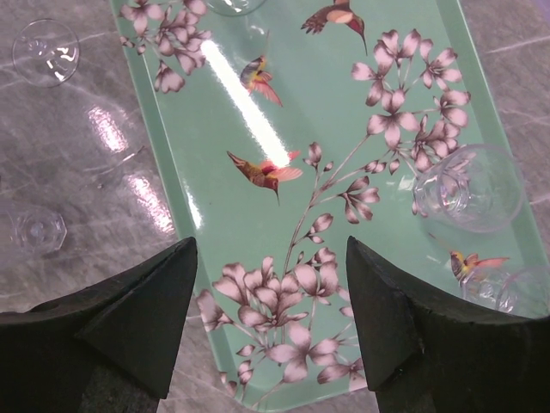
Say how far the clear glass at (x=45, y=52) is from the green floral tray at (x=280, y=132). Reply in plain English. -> distance from the clear glass at (x=45, y=52) to the green floral tray at (x=280, y=132) is roughly 25.1 cm
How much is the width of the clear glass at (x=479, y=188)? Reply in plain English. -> The clear glass at (x=479, y=188) has a width of 8.4 cm.
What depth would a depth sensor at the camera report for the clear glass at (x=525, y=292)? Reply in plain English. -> The camera sees the clear glass at (x=525, y=292) at a depth of 30.5 cm.
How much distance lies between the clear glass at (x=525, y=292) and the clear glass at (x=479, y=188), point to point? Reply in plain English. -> The Euclidean distance from the clear glass at (x=525, y=292) to the clear glass at (x=479, y=188) measures 10.3 cm.
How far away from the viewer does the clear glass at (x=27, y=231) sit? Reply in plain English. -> The clear glass at (x=27, y=231) appears at a camera distance of 33.1 cm.
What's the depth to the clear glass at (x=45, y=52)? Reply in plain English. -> From the lens, the clear glass at (x=45, y=52) is about 33.6 cm away.
